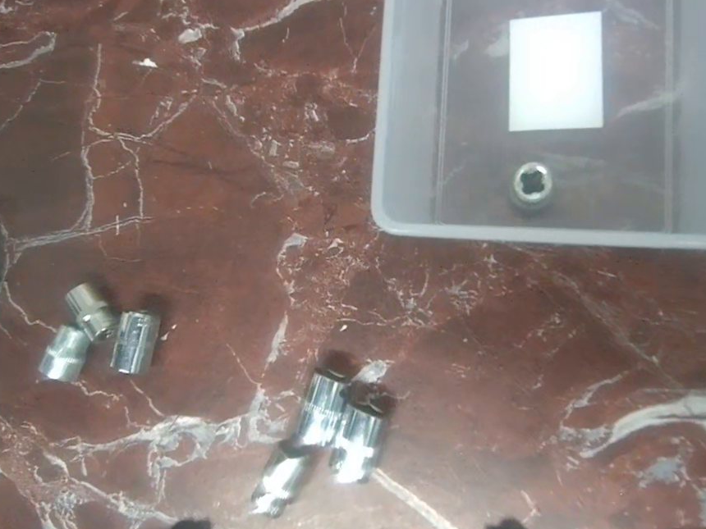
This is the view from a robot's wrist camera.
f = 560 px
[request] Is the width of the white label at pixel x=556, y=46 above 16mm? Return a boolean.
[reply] True
